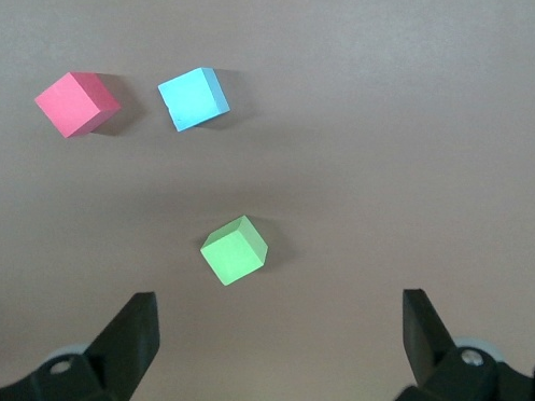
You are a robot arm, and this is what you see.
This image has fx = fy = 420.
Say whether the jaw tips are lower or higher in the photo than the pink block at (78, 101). lower
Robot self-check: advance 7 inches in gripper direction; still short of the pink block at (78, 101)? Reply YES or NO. YES
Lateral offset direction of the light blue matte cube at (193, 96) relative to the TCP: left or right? left
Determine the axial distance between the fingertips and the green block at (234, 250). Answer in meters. around 0.357 meters
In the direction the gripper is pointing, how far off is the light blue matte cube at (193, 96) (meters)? around 0.350 meters
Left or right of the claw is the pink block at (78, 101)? left
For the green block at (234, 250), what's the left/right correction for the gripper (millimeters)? left: 82 millimeters
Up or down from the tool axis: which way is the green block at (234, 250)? down
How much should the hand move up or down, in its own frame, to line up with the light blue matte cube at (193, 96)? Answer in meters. up: 0.077 meters
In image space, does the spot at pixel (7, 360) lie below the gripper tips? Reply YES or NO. YES
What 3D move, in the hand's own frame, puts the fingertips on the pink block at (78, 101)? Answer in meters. left: 0.268 meters, up: 0.071 meters, forward: 0.353 meters
